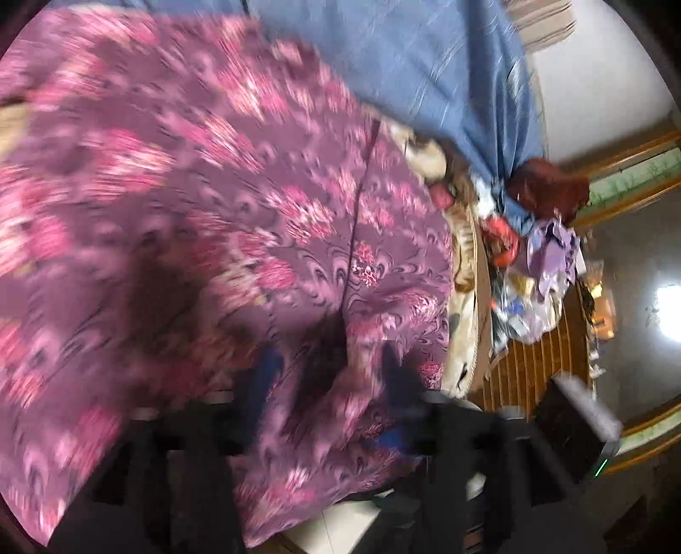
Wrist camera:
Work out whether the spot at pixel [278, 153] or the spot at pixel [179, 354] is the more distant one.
the spot at pixel [278, 153]
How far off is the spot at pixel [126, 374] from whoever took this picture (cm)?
9.9 centimetres
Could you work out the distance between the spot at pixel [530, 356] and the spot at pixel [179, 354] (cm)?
139.3 centimetres
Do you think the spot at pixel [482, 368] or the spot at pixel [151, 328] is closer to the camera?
the spot at pixel [151, 328]
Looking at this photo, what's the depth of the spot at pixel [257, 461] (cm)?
12.3 centimetres
